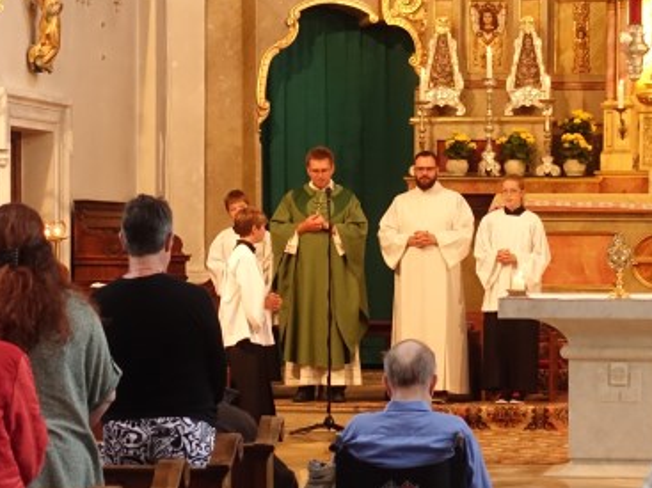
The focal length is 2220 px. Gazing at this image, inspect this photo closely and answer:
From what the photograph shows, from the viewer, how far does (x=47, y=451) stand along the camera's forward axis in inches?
238

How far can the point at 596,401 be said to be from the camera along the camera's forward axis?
36.0 feet

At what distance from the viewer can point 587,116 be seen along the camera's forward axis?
53.1 ft

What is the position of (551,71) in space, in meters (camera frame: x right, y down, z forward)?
(1.71, -1.30, 16.79)

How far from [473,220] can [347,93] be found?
112 inches

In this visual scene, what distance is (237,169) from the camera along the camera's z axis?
16872 mm

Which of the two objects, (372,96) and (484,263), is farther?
(372,96)

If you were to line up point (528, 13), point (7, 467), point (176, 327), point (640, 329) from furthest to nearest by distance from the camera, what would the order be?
point (528, 13)
point (640, 329)
point (176, 327)
point (7, 467)

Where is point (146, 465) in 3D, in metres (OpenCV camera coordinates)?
(-0.54, 0.67, 6.72)

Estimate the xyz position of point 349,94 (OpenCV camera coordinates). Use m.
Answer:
(0.18, -1.16, 17.27)

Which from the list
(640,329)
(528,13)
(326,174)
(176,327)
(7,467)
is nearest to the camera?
(7,467)

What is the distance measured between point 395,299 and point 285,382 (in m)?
0.99

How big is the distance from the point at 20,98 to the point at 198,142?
132 inches

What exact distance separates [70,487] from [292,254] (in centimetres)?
851

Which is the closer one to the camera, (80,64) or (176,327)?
(176,327)

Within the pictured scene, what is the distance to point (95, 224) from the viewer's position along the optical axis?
1442 centimetres

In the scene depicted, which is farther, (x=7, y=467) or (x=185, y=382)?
(x=185, y=382)

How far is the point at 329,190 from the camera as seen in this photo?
14.2 metres

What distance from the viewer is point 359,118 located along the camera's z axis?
680 inches

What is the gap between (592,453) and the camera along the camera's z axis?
36.0 feet

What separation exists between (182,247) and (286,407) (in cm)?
197

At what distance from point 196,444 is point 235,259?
6.37 metres

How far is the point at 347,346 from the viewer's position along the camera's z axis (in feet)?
49.4
